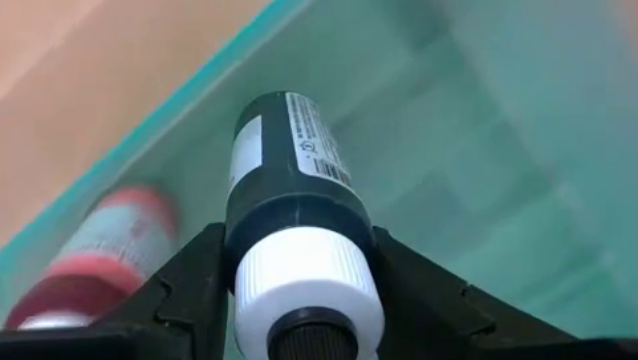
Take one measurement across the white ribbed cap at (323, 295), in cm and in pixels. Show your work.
Real span: about 2.3 cm
Endpoints: (237, 307), (375, 289)
Span in pixels = sqrt((375 - 237)^2 + (307 - 289)^2) = 139 px
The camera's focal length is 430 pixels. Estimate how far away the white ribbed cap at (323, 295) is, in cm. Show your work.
Depth = focal length * real span / span in pixels = 430 * 2.3 / 139 = 7.1 cm
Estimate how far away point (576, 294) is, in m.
0.208
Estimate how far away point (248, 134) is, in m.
0.122
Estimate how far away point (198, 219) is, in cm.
18.4
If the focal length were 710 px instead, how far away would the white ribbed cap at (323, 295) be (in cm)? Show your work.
Depth = focal length * real span / span in pixels = 710 * 2.3 / 139 = 11.7 cm
